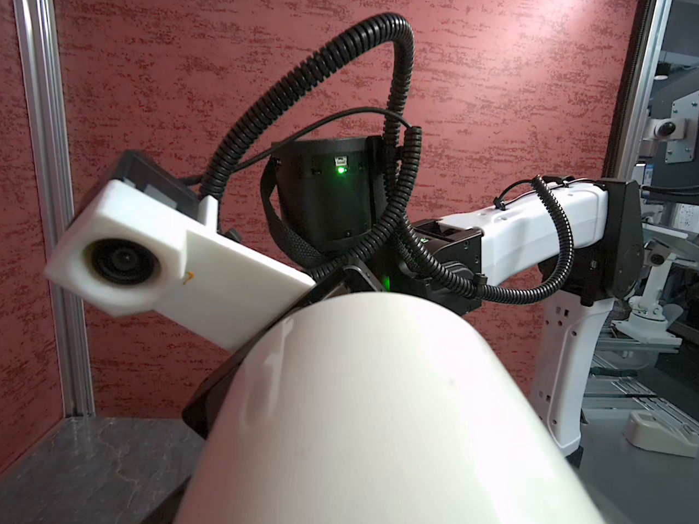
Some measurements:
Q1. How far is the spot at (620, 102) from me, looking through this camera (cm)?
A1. 69.0 cm

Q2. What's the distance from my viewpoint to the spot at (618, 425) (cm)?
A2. 73.8 cm

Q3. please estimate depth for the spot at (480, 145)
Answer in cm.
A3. 70.0 cm

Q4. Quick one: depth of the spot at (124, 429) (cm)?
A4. 67.5 cm

